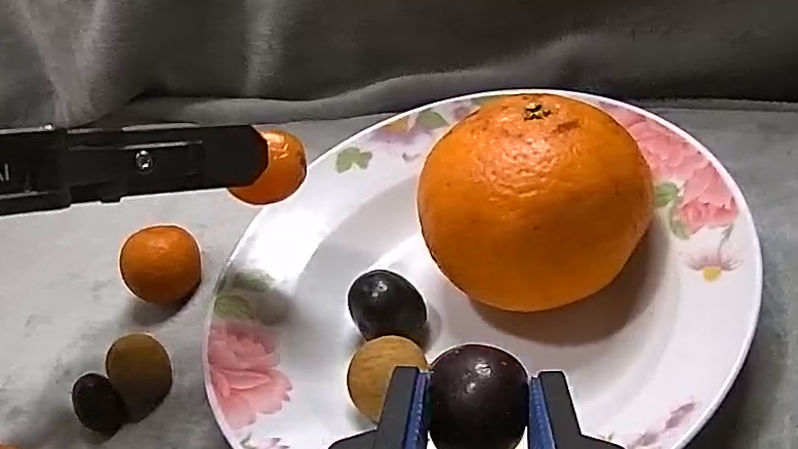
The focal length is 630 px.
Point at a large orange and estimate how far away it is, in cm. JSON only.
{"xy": [536, 190], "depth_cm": 17.1}
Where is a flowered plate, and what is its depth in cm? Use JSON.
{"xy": [650, 352], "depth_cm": 17.5}
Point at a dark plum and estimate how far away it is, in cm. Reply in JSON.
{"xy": [479, 389], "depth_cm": 12.0}
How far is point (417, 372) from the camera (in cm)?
11.9
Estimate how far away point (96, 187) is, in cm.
13.6
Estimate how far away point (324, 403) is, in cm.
18.9
